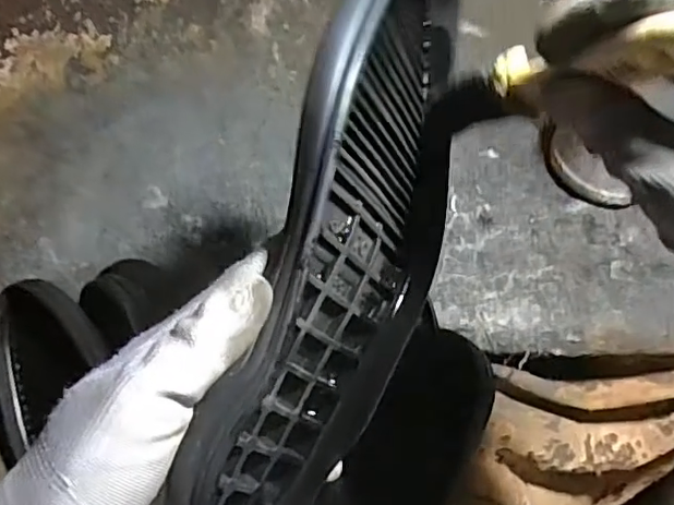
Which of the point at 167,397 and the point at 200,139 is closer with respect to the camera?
the point at 167,397

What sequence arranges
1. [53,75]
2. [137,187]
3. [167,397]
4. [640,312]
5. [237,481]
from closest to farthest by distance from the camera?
[167,397] → [237,481] → [640,312] → [137,187] → [53,75]

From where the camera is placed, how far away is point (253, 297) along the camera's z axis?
0.223 m

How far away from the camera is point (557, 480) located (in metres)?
0.545

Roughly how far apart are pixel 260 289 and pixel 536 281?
12.28 inches

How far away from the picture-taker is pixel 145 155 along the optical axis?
54.9cm

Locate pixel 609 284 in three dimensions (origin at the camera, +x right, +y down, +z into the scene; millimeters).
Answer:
(208, 25, 489)

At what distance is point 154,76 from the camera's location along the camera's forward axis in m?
0.589

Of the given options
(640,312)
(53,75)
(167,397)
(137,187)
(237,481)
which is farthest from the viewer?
(53,75)

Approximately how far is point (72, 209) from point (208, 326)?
0.356 metres

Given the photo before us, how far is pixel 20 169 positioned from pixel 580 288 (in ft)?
1.507

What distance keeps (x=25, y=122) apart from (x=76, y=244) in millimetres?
138

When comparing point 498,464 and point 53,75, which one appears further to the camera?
point 53,75

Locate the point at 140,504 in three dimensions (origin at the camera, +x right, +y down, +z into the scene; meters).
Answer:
(-0.067, 0.086, 0.210)

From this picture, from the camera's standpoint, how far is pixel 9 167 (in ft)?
1.779

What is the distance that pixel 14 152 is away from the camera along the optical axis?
55.1cm

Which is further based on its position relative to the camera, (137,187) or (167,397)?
(137,187)

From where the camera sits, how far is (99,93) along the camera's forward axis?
0.582m

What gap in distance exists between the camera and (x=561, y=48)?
230mm

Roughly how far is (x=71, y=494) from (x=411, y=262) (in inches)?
6.70

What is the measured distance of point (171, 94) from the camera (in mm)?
579

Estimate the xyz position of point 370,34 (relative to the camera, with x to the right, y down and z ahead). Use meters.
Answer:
(0.012, -0.079, 0.247)

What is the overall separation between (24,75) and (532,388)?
51.4 cm
